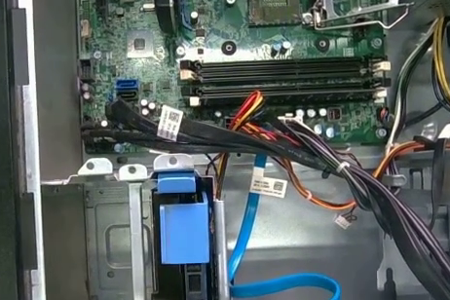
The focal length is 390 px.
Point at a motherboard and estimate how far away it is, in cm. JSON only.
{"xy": [196, 22], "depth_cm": 30.8}
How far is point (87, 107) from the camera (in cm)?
30.5
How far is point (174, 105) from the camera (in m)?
0.307
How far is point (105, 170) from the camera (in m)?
0.167
